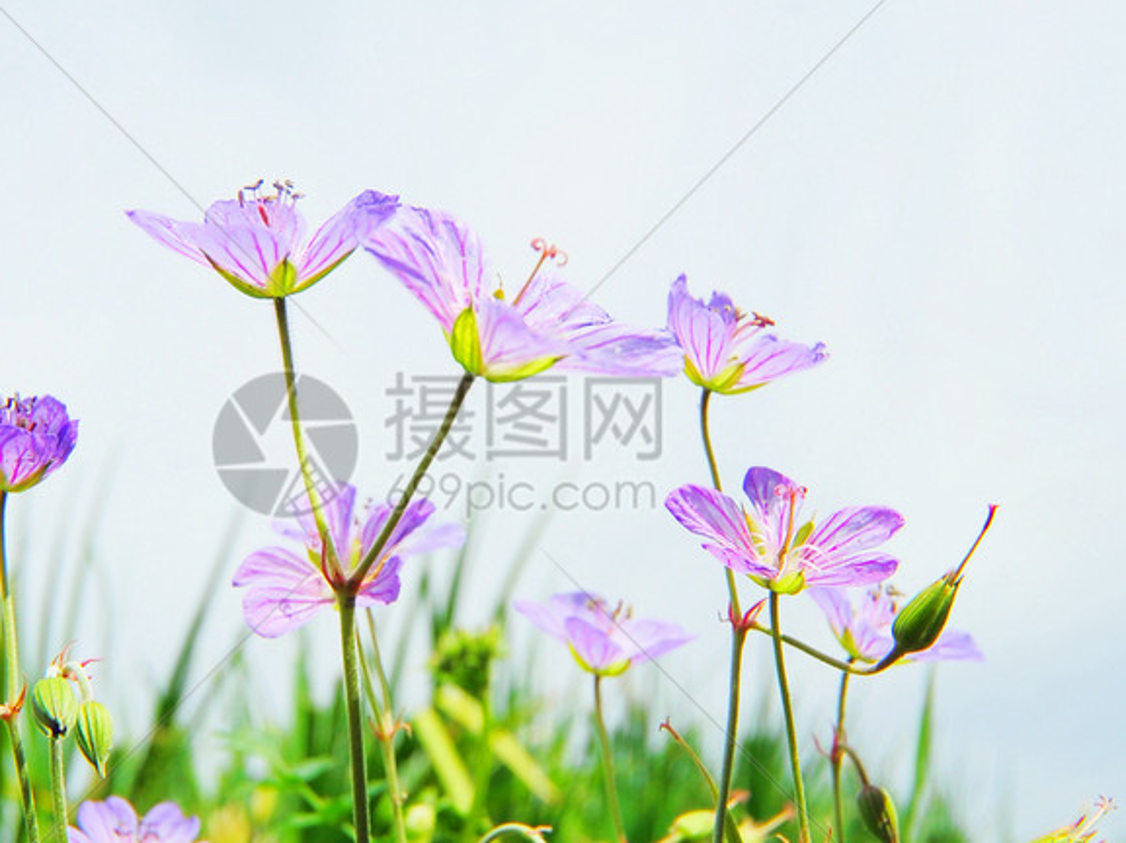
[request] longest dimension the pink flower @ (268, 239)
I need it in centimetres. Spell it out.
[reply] Three centimetres.
